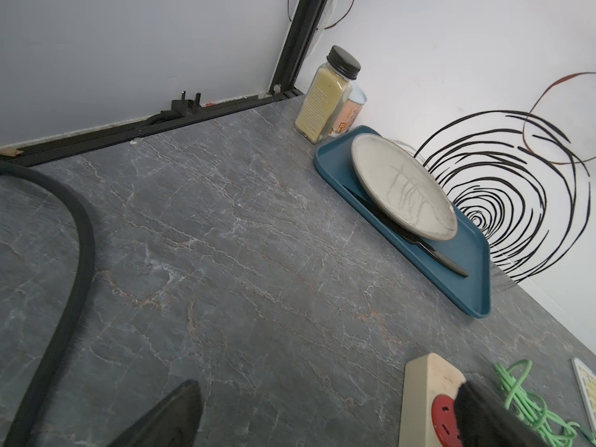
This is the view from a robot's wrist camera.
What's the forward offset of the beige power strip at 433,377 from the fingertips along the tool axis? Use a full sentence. Moving straight along its axis, the tool tip reaches the level of the beige power strip at 433,377 after 8.1 centimetres.
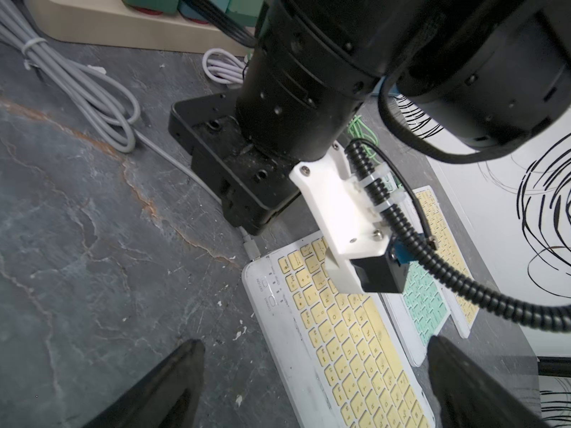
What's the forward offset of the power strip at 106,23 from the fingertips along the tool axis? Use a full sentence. Moving straight along its axis, the tool tip reaches the level of the power strip at 106,23 after 15.9 centimetres.
